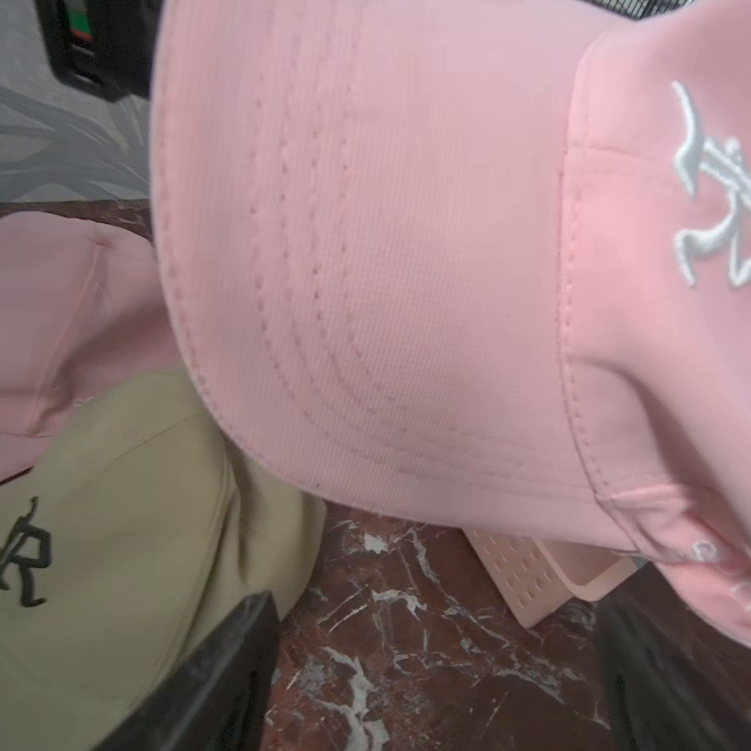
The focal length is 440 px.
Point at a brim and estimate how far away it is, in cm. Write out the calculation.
Pixel: (363, 100)
Edge pixels: (159, 258), (559, 258)
Size in the image = 559 - 159 = 400 px
Actual size ~ 7.6 cm
Distance from the camera = focal length * actual size / size in the image = 440 * 7.6 / 400 = 8.4 cm
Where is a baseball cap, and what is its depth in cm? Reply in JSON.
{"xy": [10, 624], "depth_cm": 22.3}
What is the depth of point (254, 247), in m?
0.080
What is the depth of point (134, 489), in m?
0.226
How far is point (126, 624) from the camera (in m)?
0.221
